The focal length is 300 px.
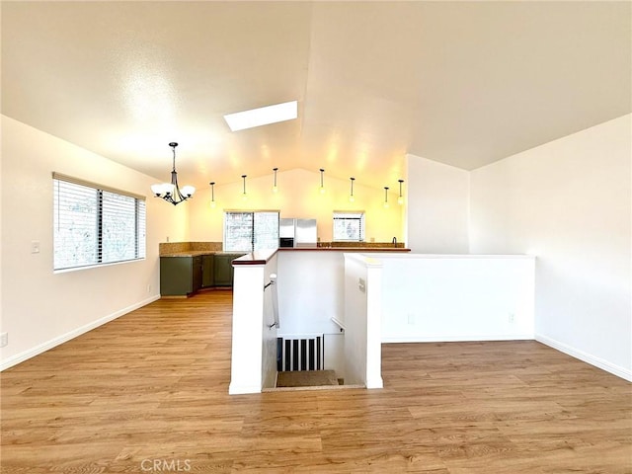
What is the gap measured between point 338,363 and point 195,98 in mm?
3812

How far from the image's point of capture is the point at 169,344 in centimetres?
341

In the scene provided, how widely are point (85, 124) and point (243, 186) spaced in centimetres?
433

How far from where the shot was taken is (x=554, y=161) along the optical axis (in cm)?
333

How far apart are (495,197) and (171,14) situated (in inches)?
173

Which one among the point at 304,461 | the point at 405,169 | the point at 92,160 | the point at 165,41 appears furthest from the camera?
the point at 405,169

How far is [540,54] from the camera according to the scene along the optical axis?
220 centimetres

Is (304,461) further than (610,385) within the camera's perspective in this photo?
No

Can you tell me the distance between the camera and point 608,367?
8.97 feet

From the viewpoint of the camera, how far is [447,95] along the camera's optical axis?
2969 mm

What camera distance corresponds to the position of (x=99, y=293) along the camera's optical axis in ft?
13.3

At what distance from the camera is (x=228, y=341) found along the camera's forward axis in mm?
3523

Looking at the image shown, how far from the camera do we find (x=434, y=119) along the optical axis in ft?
11.7

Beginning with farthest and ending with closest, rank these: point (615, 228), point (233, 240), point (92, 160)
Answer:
1. point (233, 240)
2. point (92, 160)
3. point (615, 228)

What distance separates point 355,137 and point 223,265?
413 cm

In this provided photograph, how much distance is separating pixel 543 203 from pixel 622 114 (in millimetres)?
1114

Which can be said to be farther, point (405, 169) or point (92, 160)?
point (405, 169)

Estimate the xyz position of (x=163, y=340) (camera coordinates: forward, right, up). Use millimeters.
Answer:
(3537, -1800, -1218)

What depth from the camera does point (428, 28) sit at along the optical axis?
2143 mm

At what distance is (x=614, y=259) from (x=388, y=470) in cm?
279

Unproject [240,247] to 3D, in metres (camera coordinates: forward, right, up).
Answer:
(7.54, -1.90, -0.26)

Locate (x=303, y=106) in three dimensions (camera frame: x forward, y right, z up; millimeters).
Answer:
(3799, -156, 1658)

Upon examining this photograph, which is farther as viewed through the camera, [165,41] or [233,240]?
[233,240]
